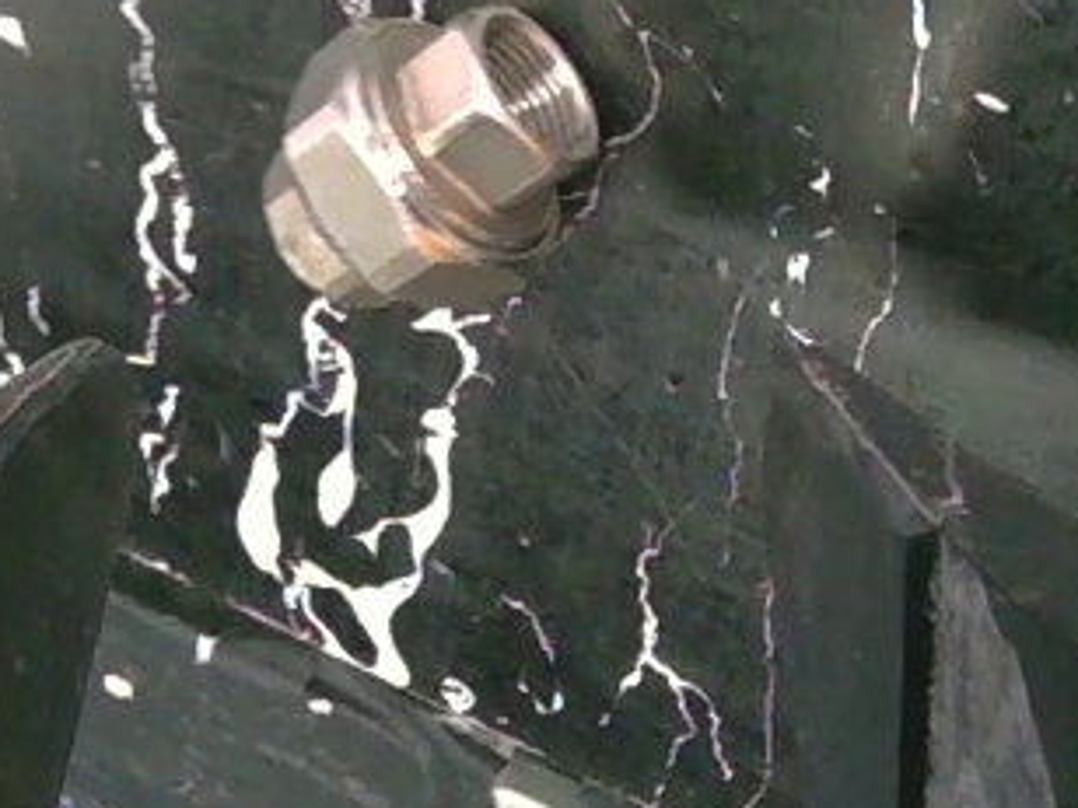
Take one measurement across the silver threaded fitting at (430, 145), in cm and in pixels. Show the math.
Real size ≈ 3.7 cm
Edge pixels: (424, 21), (438, 297)
Apparent size = sqrt((438 - 424)^2 + (297 - 21)^2) = 276 px
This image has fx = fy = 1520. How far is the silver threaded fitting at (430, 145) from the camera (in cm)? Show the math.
Distance = focal length * real size / apparent size = 1520 * 3.7 / 276 = 20.4 cm
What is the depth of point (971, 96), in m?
0.198
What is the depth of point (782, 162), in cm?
21.2
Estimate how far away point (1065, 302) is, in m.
0.200
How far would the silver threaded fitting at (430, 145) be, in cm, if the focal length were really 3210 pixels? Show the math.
Distance = focal length * real size / apparent size = 3210 * 3.7 / 276 = 43.0 cm
